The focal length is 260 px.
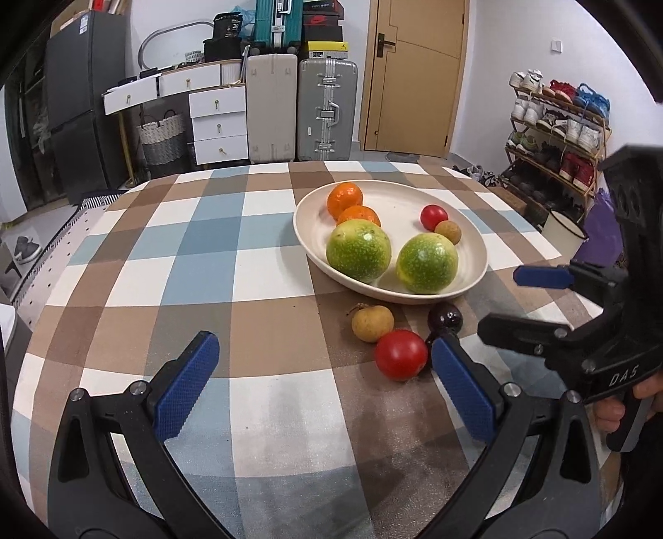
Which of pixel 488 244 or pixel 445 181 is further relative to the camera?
pixel 445 181

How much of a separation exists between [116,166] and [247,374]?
1.935m

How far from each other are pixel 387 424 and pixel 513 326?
8.9 cm

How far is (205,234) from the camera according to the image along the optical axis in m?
0.252

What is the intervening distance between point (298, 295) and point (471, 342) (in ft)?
0.469

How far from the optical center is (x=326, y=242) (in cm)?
24.7

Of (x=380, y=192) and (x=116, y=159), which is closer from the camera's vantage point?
(x=380, y=192)

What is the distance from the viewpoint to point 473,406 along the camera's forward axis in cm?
6.5

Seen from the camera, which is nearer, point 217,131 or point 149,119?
point 217,131

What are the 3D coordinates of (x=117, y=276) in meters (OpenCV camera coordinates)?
(-0.208, 0.017, 0.193)

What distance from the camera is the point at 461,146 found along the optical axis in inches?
78.75

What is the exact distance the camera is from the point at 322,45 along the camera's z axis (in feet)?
3.707

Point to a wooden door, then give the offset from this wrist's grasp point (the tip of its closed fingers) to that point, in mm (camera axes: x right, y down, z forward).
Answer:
(412, 74), offset (733, -1570, 1474)

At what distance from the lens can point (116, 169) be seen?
1.265m

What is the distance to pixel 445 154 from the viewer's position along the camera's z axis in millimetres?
2145

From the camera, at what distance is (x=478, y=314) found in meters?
0.188

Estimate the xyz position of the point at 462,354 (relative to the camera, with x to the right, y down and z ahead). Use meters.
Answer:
(0.056, 0.038, 0.087)

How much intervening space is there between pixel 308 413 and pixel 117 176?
6.525 ft

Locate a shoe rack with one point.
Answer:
(555,128)
